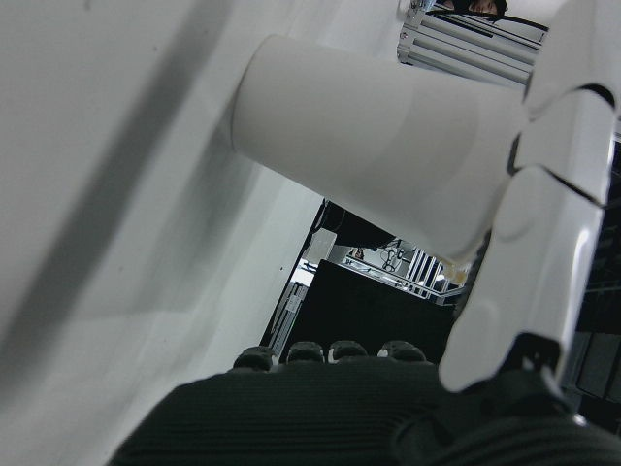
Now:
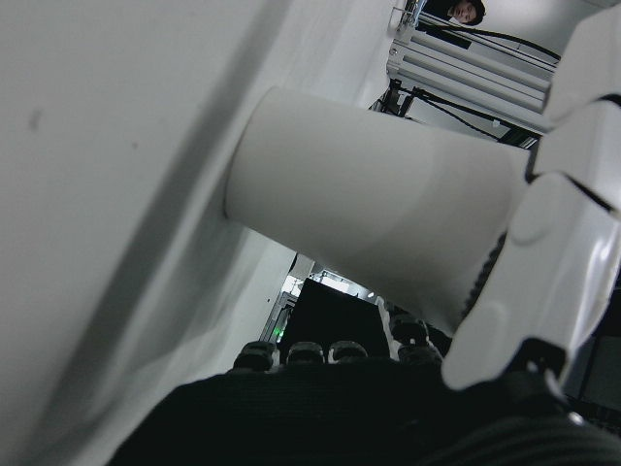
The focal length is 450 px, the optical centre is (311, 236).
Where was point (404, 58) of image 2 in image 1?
[414, 42]
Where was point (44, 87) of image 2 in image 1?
out of view
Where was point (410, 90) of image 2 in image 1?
hidden
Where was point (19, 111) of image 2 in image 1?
out of view
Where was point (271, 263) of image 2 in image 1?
[282, 226]
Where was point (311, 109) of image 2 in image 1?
[305, 49]
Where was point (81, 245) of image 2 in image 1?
[111, 118]
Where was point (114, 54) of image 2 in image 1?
out of view
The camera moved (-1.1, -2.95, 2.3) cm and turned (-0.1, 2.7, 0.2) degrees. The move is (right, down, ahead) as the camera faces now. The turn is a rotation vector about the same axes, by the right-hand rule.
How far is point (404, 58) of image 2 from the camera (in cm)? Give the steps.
Match in image 1: (414, 42)
Lens distortion: small
Corrected for the turn = (414, 42) rotated by (0.1, -2.7, -0.2) degrees = (391, 43)
Parallax in y = 43 − 58 = -15 px
Pixels from centre = 43 − 236 = -193 px
Depth = (focal length × move down − pixels from centre × move ahead) ÷ parallax = (450 × (-2.95) − (-193) × 2.3) ÷ (-15) = (-1327.5 − (-443.9)) ÷ (-15) = -883.6 ÷ (-15) = 58.9 cm
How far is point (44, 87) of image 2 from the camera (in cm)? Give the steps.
Match in image 1: out of view, so can't triangulate
Depth by eye ≈ 5.8 cm
